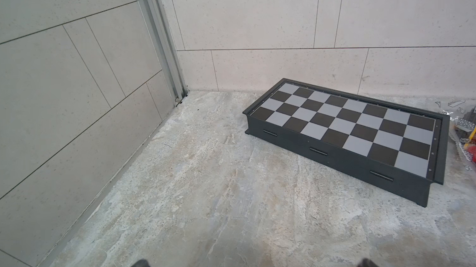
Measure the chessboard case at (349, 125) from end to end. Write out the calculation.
True size ≈ 25.0 cm
Opposite edges: (267, 91), (445, 164)
Size in the image = √((445 - 267)² + (164 - 91)²) = 192 px
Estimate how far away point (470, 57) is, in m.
0.358
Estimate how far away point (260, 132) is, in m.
0.330
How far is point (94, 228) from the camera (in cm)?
24.8
